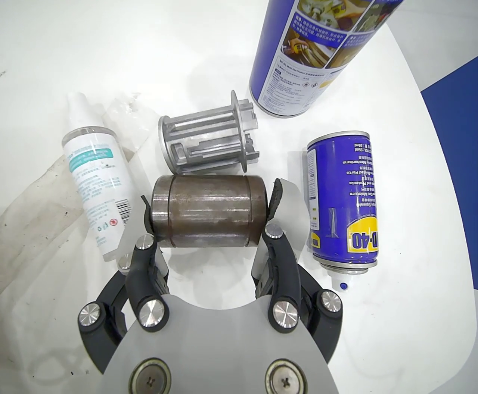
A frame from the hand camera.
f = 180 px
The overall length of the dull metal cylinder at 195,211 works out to 2.6 inches.
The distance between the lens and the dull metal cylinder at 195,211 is 4.1 inches.
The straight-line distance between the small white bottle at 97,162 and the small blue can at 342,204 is 6.7 inches.
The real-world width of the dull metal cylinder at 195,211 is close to 1.7 inches.
